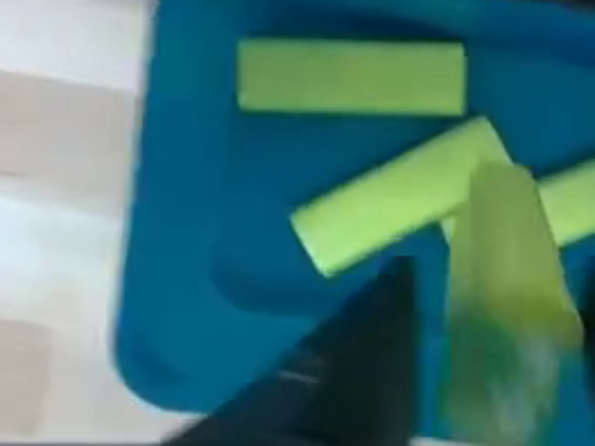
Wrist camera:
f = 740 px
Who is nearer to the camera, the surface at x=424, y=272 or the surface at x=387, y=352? surface at x=387, y=352
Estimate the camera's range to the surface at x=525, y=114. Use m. 0.252
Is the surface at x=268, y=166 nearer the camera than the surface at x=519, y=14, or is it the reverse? surface at x=519, y=14
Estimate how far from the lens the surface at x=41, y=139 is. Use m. 0.279
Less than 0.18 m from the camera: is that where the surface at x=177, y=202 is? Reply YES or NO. NO
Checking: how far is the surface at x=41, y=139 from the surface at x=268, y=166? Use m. 0.079
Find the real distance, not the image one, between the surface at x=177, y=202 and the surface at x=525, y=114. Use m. 0.122
